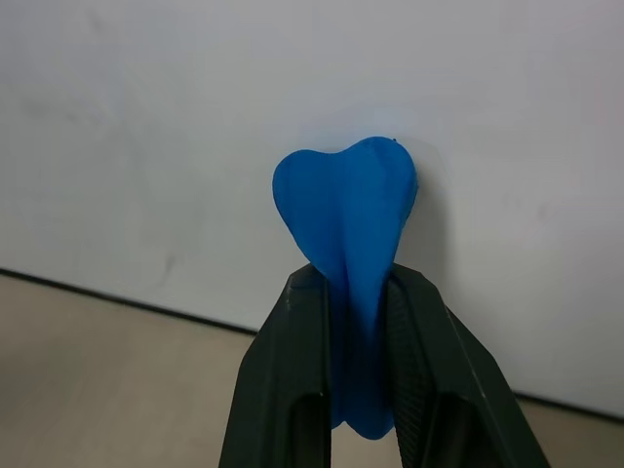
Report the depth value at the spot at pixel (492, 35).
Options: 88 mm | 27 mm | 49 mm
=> 88 mm
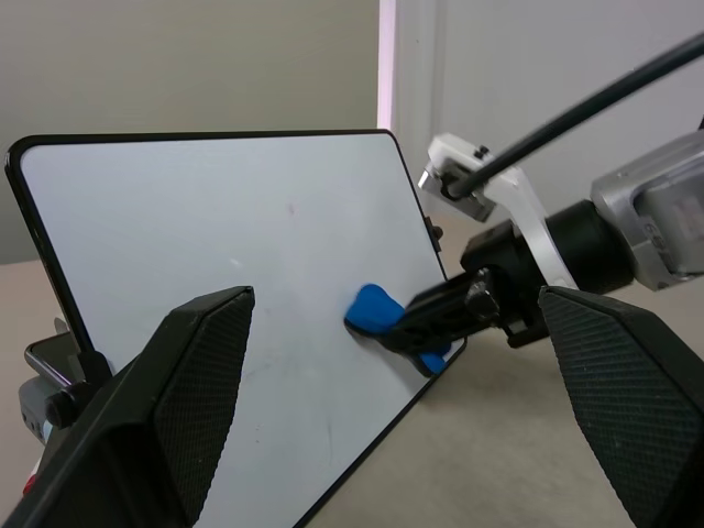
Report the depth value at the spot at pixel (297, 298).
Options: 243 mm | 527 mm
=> 243 mm
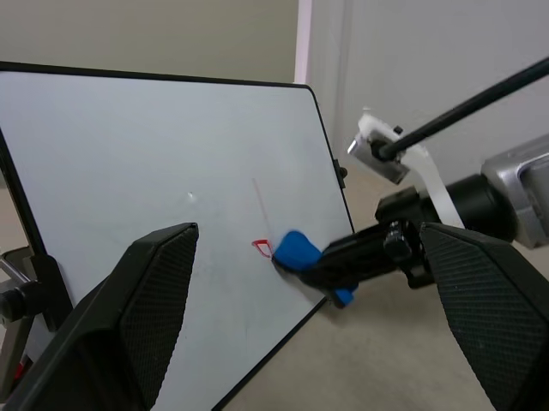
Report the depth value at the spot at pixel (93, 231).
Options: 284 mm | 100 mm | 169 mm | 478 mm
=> 169 mm
